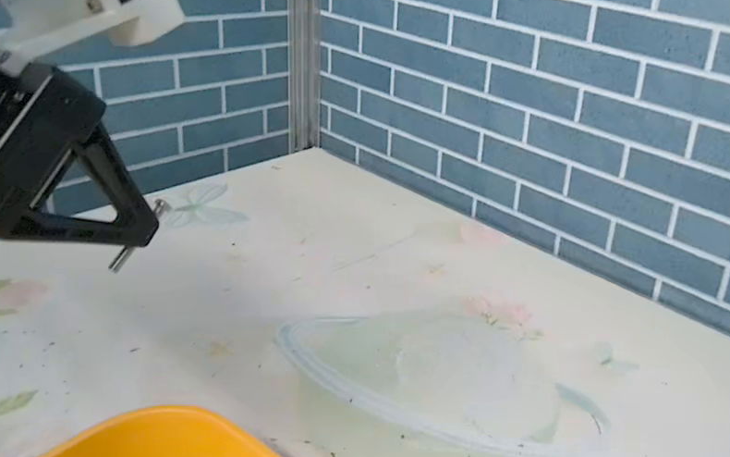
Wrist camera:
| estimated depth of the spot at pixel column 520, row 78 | 691 mm |
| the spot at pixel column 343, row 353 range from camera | 534 mm |
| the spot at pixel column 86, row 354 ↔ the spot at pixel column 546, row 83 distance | 497 mm |
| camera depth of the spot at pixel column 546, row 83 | 668 mm |
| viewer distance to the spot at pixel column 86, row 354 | 534 mm |
